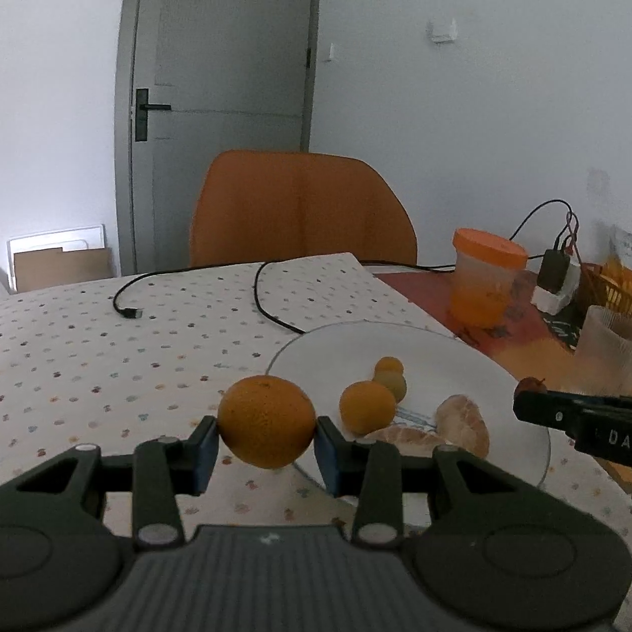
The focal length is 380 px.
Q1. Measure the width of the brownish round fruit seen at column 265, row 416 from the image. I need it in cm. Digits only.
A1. 3.9

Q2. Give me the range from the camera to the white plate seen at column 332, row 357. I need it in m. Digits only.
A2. 0.293

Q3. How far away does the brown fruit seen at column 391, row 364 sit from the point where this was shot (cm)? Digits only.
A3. 29.0

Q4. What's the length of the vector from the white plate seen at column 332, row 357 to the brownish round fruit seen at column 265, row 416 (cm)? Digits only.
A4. 16.4

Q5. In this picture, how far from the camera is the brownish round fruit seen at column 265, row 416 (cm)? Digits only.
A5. 13.8

